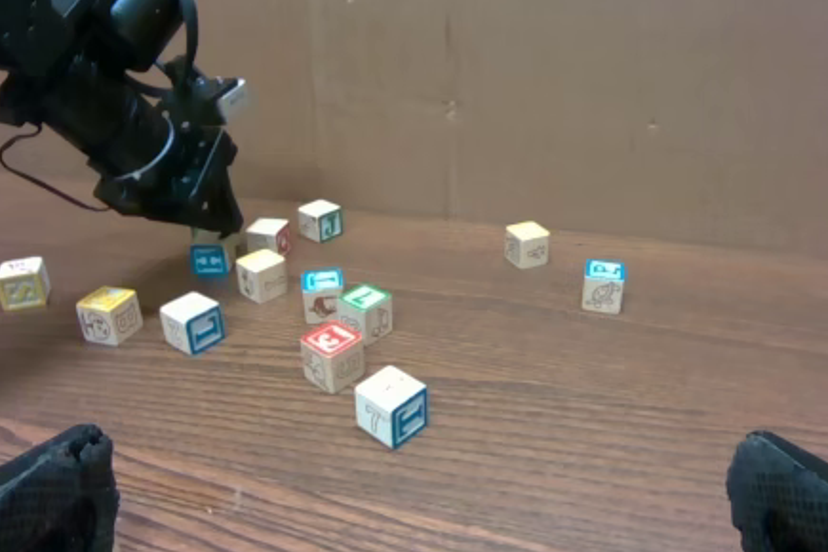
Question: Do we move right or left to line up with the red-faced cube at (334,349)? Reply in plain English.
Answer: The lateral correction needed for the red-faced cube at (334,349) is to the left.

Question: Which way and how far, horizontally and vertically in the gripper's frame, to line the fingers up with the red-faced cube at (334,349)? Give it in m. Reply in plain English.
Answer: Aligning the claw with the red-faced cube at (334,349) in the gripper's frame takes 0.067 m left and 0.158 m down.

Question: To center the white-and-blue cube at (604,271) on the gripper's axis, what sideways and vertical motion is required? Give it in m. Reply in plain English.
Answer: To line the gripper up with the white-and-blue cube at (604,271) in its own frame, it should move 0.127 m right and 0.154 m down.

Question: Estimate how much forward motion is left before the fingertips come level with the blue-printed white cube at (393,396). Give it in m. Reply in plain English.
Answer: Only counting the approach direction, the blue-printed white cube at (393,396) is forward of the fingertip plane by 0.208 m.

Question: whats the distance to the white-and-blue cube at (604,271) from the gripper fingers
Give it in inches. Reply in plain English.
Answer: The straight-line distance between the gripper tips and the white-and-blue cube at (604,271) is 15.9 in.

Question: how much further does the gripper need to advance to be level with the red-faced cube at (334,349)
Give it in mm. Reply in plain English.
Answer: Depth-wise, along the approach, the red-faced cube at (334,349) lies in front of the fingers by 254 mm.

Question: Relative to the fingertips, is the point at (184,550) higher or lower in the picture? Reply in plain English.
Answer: In the picture, the point at (184,550) appears lower than the fingertips.

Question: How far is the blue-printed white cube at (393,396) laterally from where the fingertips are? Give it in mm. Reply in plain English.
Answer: To line the gripper up with the blue-printed white cube at (393,396), it needs to move 26 mm left.

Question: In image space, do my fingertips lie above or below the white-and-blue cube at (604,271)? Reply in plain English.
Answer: In the photo, the fingertips are below the white-and-blue cube at (604,271).

